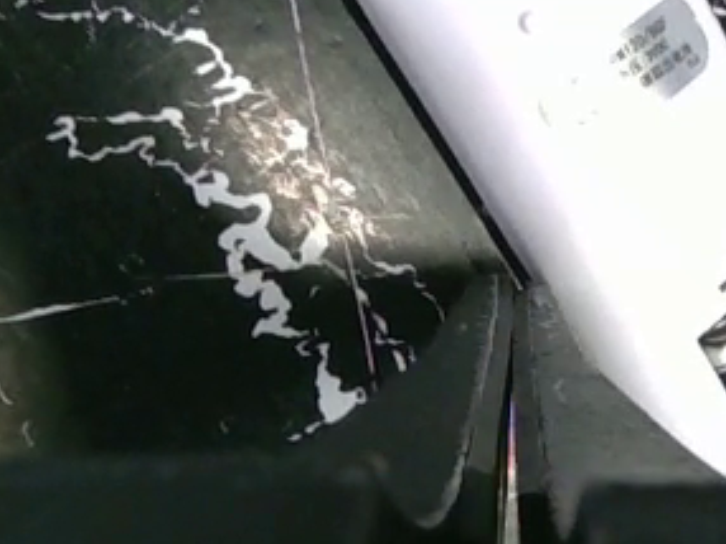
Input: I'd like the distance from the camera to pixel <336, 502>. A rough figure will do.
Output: Around 37 millimeters
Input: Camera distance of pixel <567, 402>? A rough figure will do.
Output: Around 95 millimeters
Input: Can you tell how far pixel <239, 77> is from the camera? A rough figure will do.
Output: Around 138 millimeters
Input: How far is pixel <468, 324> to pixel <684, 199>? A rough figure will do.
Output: Around 40 millimeters
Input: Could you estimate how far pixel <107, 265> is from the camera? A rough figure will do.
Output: Around 138 millimeters
